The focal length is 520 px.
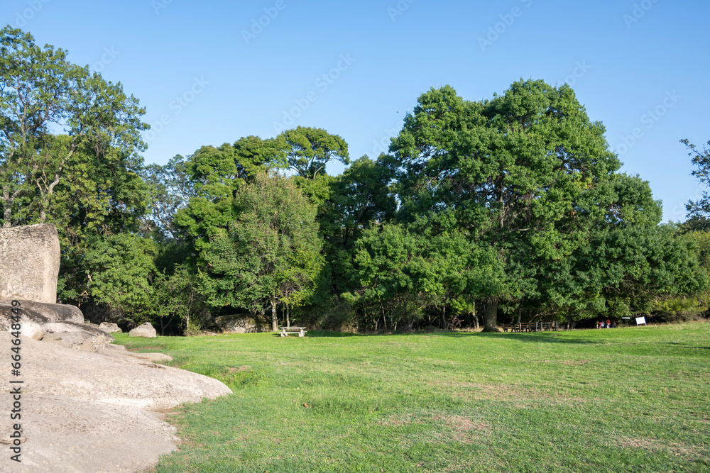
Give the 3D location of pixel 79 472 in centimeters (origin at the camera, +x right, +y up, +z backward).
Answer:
(-325, -280, -609)

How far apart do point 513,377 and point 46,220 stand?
103 ft

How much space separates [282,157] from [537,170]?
1980 cm

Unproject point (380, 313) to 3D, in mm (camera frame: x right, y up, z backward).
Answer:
(1946, -5922, -39781)

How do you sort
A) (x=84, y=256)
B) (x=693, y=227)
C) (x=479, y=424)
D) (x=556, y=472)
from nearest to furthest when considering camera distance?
1. (x=556, y=472)
2. (x=479, y=424)
3. (x=84, y=256)
4. (x=693, y=227)

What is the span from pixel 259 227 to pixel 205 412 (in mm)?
26519

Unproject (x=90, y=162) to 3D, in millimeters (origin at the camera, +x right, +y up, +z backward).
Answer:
(-18049, 5039, -35156)

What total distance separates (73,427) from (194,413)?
2945 millimetres

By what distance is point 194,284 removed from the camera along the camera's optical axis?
125ft

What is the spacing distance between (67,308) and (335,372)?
1212 cm

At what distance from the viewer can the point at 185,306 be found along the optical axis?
3853cm

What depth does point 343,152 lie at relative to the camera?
43344 mm

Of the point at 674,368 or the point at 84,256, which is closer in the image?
the point at 674,368

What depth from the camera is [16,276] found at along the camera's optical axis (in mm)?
19297

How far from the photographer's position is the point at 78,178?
113 feet

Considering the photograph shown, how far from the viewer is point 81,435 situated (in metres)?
6.95

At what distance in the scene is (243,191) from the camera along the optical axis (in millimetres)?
36719

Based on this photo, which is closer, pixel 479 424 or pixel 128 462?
pixel 128 462

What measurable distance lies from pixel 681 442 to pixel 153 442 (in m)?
7.80

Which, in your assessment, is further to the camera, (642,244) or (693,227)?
(693,227)

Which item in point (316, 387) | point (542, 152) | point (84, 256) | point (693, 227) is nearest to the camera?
point (316, 387)

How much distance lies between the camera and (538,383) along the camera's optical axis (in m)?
13.0

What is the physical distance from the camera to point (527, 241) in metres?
31.6
